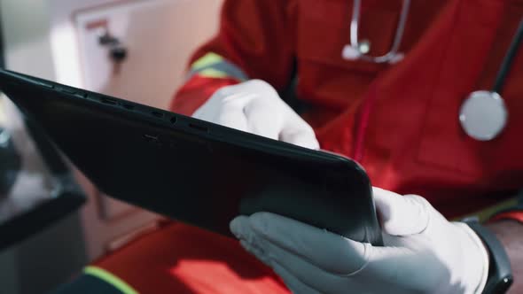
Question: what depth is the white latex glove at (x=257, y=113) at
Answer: 78.0 cm.

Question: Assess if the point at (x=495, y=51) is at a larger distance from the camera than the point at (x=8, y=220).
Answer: No.

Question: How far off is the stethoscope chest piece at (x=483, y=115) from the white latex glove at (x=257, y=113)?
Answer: 22.8 cm.

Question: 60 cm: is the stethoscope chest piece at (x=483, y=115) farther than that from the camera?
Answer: Yes.

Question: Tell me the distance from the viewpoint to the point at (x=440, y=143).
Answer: 87.6 cm.

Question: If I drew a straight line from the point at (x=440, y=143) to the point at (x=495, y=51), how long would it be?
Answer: 10.7 cm.

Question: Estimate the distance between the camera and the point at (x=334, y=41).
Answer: 95.8 cm.

